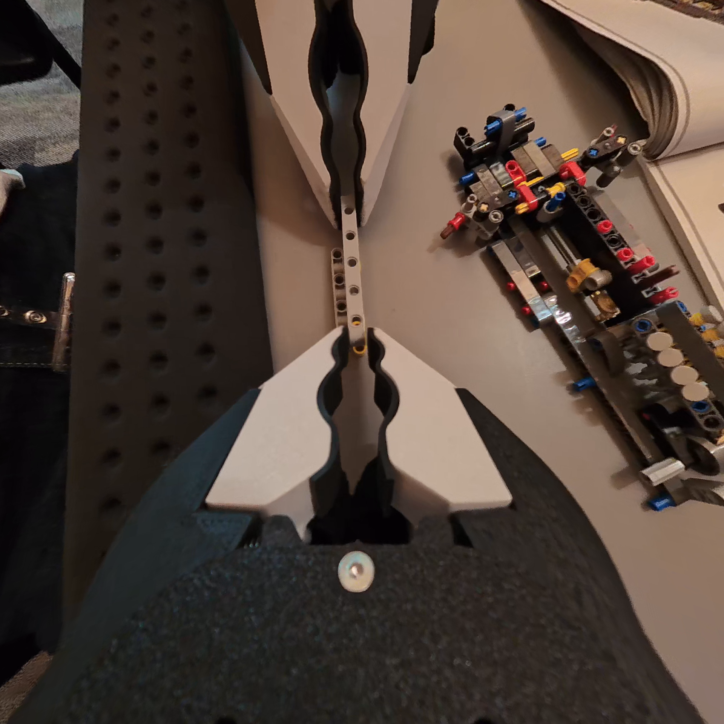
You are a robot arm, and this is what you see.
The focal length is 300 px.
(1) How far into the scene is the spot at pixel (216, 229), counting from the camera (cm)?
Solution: approximately 16.5 centimetres
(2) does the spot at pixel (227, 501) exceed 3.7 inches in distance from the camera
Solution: no
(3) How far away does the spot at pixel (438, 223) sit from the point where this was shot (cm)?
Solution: approximately 18.6 centimetres
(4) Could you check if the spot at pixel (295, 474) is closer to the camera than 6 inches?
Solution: yes
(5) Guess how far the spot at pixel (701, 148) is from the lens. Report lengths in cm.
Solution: approximately 18.5 centimetres
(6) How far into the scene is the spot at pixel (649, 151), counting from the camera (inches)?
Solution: approximately 7.1 inches
